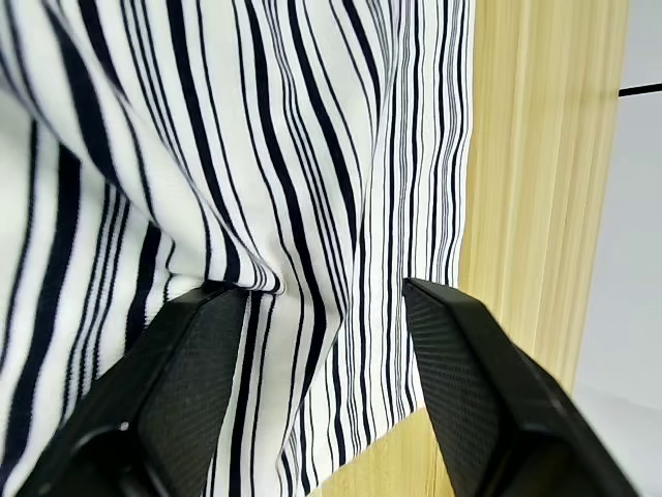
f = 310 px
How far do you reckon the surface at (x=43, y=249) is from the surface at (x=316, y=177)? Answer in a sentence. Between the surface at (x=43, y=249) and the surface at (x=316, y=177), the distance is 2.8 inches.
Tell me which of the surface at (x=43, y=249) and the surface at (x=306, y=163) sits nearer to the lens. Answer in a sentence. Of the surface at (x=43, y=249) and the surface at (x=306, y=163), the one in front from the camera's view is the surface at (x=43, y=249).
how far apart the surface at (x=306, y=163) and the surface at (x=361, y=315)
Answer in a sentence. The surface at (x=306, y=163) and the surface at (x=361, y=315) sit about 2.7 inches from each other.
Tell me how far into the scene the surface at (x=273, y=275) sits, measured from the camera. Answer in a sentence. The depth of the surface at (x=273, y=275) is 3.8 inches.
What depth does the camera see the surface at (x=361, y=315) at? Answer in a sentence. The camera is separated from the surface at (x=361, y=315) by 5.3 inches.
